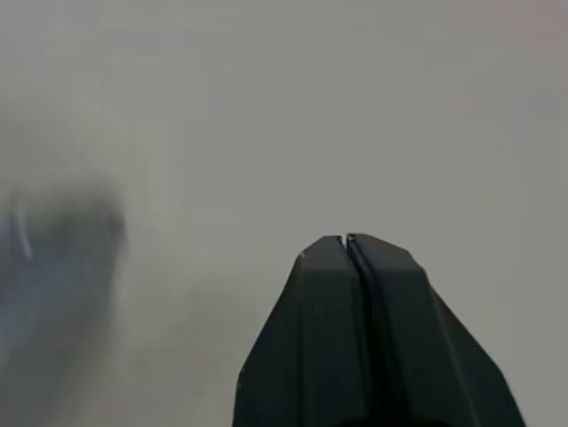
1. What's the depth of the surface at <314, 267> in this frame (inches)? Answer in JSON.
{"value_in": 3.1}
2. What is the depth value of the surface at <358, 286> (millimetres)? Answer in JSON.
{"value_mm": 76}
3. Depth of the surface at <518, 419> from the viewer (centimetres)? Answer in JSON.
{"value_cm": 6.2}
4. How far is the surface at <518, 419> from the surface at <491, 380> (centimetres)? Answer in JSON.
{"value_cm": 0.5}
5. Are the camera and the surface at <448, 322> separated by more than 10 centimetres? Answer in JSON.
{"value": false}
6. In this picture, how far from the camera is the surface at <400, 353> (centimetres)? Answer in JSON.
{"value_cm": 6.5}
